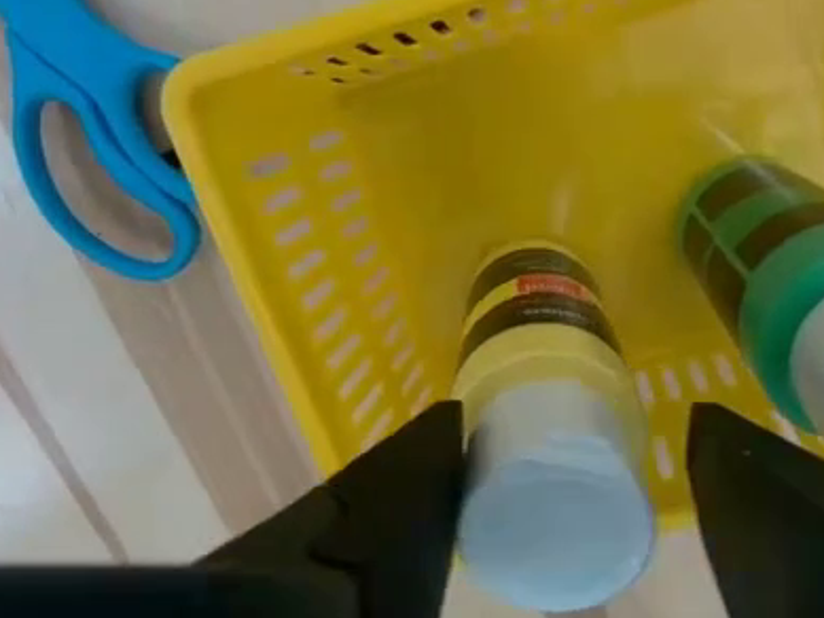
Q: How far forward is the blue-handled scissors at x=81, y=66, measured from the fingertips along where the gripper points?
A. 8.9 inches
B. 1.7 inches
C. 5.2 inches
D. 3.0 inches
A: D
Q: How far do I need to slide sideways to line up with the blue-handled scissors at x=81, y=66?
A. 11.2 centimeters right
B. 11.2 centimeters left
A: B
